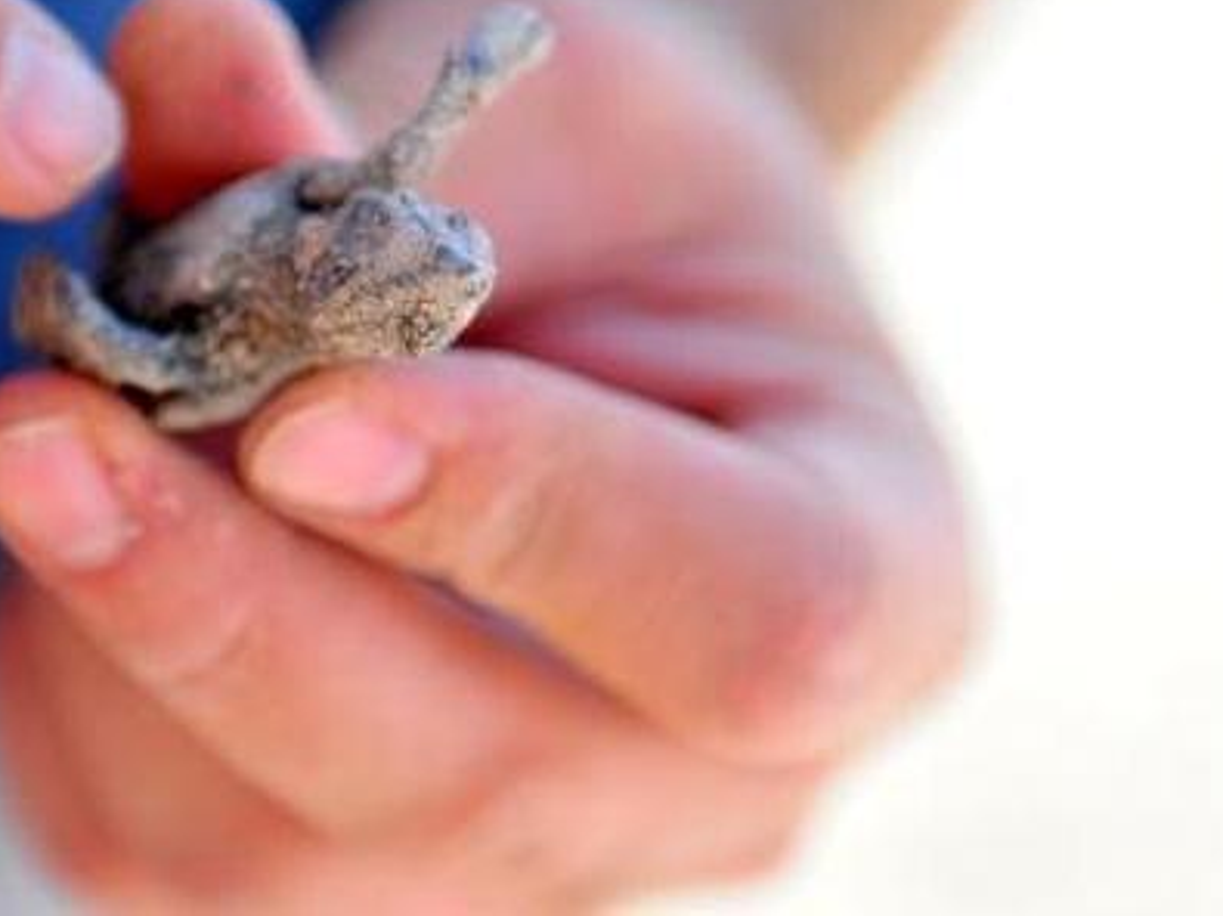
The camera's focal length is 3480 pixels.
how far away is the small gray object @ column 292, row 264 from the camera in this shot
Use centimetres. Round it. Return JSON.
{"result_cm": 24}
